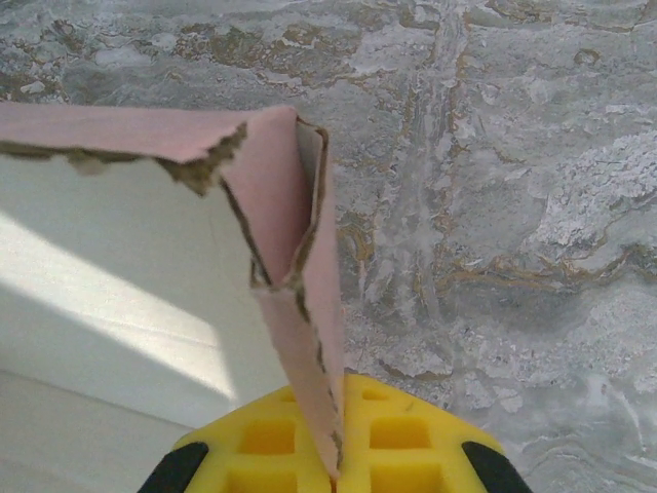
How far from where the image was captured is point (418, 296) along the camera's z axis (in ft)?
0.747

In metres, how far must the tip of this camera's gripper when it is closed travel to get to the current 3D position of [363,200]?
0.159

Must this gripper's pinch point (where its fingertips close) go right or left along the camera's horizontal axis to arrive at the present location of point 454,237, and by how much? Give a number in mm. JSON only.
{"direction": "right", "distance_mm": 71}

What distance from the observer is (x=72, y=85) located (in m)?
0.264

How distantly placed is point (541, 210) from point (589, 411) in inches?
4.41

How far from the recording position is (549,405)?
0.703ft

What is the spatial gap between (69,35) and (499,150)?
0.293 metres

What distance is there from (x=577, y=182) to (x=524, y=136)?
41mm

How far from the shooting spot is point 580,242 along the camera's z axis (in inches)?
8.89

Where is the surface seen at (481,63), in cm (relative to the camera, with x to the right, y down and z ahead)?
(9.4, -11.4, 24.6)

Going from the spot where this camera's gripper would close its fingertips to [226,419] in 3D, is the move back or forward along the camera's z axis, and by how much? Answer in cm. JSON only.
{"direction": "back", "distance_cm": 2.1}

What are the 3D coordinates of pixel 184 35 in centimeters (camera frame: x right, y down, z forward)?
(-9.7, -14.0, 26.4)

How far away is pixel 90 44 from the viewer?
0.268 meters

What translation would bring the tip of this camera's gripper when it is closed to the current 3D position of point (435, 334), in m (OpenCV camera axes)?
(0.058, 0.013, 0.131)

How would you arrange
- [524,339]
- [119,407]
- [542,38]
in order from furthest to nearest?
1. [542,38]
2. [524,339]
3. [119,407]

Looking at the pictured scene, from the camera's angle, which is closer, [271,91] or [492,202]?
[492,202]

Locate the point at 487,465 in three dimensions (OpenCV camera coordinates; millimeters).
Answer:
(23, 31, 57)

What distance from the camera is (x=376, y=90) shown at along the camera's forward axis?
0.248 m

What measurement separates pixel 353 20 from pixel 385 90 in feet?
0.176

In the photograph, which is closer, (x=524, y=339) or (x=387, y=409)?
(x=387, y=409)

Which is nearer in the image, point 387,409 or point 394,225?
point 387,409

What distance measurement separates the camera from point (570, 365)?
0.216 metres

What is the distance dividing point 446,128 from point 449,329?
0.119m

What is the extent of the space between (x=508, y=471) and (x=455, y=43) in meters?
0.256

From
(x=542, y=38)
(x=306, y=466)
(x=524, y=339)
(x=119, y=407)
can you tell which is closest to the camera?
(x=306, y=466)

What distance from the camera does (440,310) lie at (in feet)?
0.741

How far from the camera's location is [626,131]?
0.765 ft
